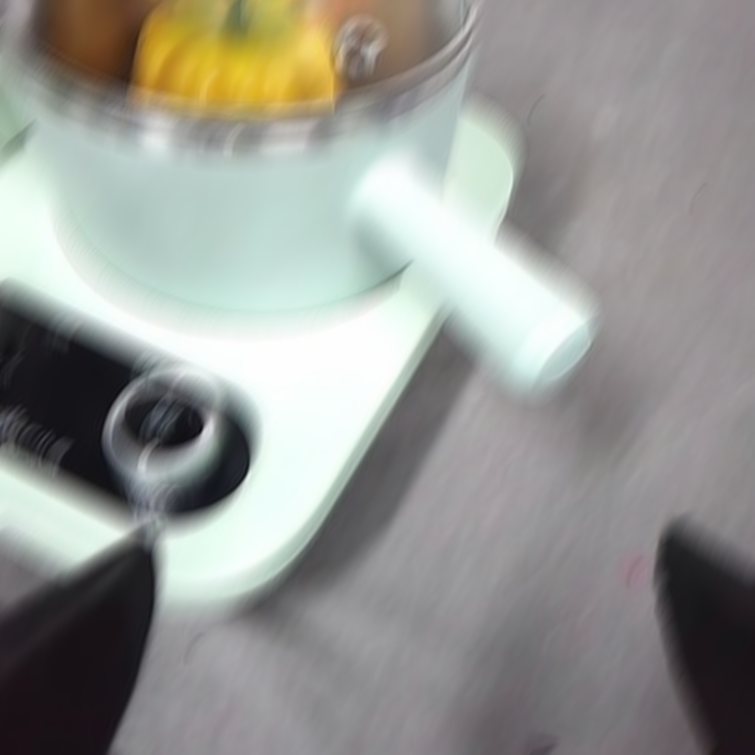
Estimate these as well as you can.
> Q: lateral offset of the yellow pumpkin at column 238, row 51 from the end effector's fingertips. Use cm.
6.3 to the left
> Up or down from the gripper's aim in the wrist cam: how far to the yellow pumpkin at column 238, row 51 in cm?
6.5 up
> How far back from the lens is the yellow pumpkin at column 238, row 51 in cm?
31.0
